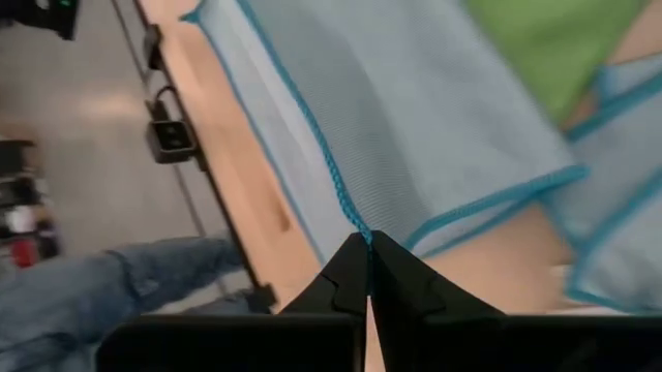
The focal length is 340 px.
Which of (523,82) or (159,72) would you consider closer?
(523,82)

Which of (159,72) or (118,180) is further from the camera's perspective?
(118,180)

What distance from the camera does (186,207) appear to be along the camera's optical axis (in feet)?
7.17

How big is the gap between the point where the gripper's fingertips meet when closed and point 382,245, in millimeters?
17

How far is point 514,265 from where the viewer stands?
0.676 ft

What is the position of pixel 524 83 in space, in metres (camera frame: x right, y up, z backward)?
(0.108, 0.060, -0.187)

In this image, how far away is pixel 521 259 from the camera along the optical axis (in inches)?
7.99

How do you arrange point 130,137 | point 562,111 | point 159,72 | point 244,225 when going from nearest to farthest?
point 562,111, point 244,225, point 159,72, point 130,137

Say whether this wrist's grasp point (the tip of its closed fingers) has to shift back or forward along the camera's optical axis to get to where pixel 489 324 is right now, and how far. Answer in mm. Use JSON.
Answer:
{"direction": "back", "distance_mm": 72}

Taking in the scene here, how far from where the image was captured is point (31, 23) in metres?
0.62

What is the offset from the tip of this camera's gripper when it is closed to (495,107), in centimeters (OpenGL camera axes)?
(8.1, 6.4, -7.8)

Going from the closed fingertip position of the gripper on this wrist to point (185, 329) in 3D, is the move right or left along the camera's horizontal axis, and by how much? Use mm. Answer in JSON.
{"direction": "left", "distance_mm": 26}

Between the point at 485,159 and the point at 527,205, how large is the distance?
0.132ft

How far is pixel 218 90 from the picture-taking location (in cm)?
38.3

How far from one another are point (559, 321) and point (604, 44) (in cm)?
19.0

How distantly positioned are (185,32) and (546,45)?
1.289ft

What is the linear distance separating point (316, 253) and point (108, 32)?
310.3 cm

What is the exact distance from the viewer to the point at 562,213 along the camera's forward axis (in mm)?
170

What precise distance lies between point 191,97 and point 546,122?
1.277ft

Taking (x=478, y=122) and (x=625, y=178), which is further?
(x=478, y=122)

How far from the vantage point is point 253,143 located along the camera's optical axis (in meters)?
0.35

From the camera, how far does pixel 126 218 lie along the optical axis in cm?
289.0

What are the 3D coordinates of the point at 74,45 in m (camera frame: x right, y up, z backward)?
(-2.359, 1.312, -3.030)

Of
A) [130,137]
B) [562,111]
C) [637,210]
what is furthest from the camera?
[130,137]

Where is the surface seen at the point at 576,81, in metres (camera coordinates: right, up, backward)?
(0.127, 0.056, -0.173)

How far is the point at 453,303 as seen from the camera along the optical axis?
6.1cm

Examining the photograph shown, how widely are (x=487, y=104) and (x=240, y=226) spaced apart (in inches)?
11.84
